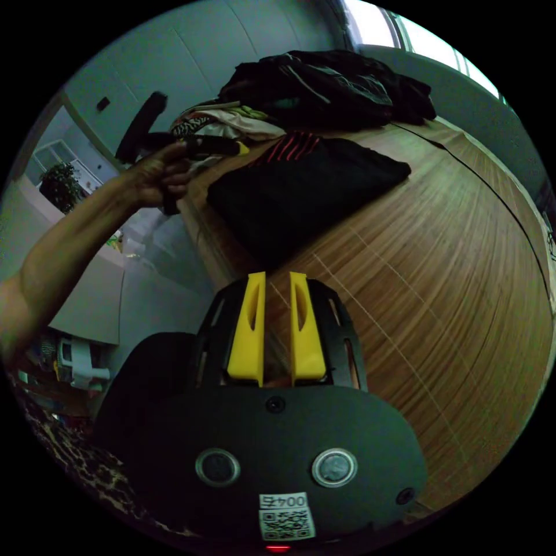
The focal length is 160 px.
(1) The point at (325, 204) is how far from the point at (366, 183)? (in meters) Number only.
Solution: 0.084
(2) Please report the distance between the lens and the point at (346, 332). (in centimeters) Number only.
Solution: 7.4
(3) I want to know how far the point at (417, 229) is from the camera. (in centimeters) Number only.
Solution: 17.3
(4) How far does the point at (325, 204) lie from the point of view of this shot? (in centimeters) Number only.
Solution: 19.6
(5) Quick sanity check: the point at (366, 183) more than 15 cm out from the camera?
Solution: Yes.
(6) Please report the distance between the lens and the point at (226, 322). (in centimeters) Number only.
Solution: 7.8
